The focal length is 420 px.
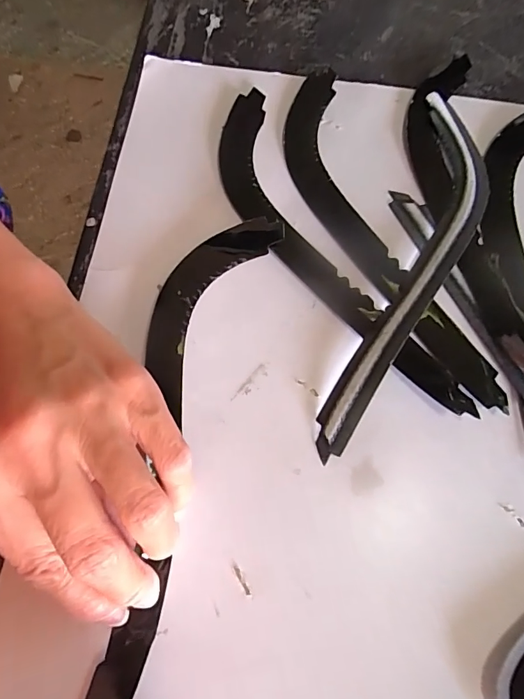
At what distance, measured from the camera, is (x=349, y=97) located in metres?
0.245

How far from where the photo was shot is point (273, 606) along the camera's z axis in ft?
0.575

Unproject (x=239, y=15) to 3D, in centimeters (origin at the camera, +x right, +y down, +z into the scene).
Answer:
(-1.4, -20.9, 26.4)

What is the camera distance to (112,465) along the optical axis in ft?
0.454

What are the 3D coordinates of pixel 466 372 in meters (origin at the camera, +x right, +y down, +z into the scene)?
(0.097, 0.011, 0.200)

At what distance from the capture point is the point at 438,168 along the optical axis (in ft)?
0.750

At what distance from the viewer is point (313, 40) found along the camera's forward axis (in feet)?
0.844

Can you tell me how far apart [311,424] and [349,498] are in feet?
0.119

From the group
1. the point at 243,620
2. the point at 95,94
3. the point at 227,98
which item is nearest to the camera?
the point at 243,620

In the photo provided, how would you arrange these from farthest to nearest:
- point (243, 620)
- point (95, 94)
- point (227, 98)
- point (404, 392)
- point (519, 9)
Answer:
point (95, 94) > point (519, 9) > point (227, 98) > point (404, 392) > point (243, 620)

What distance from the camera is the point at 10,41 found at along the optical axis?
132.0cm

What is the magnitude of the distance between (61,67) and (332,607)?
1.570 m

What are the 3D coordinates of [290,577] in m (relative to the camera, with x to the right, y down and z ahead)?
(0.012, 0.096, 0.179)

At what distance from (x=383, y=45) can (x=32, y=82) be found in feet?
4.519

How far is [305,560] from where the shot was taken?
0.181 meters

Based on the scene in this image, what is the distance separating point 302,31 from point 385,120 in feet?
0.266

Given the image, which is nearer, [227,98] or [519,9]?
[227,98]

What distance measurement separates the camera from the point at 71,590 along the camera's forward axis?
149 millimetres

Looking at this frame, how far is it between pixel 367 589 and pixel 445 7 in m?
0.336

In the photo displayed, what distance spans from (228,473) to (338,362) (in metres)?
0.072

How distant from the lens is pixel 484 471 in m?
0.191

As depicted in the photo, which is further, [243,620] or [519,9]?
[519,9]

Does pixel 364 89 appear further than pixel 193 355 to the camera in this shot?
Yes
